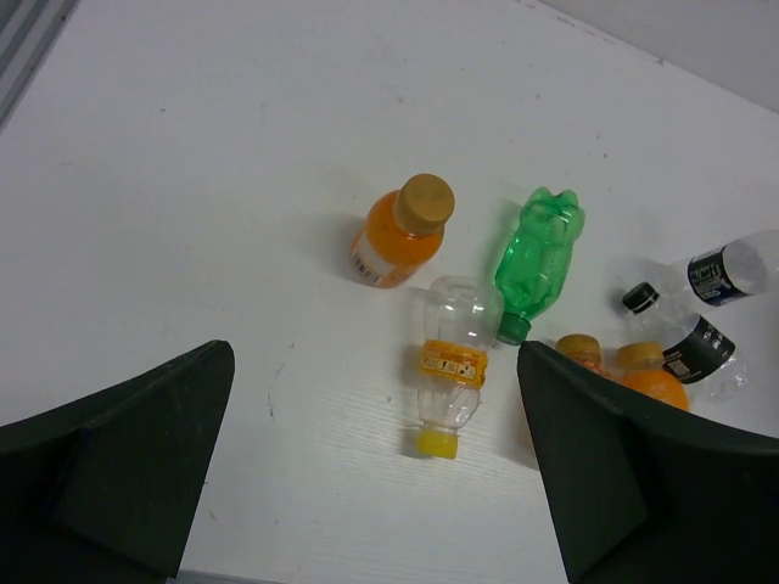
If the yellow cap seen at (433, 443) and the black cap seen at (642, 297) swapped places, on which side of the yellow cap seen at (433, 443) would the black cap seen at (642, 297) then be in the image, left or right?
left
When the yellow cap seen at (433, 443) is spotted before the black cap seen at (642, 297) during a straight side-to-side glance across the photo, toward which side, right or left, is the glance moving?
right
Where should a robot be, left or right of the slim green plastic bottle seen at (531, 273), to pull it away from the side edge of the picture it's nearest?
left
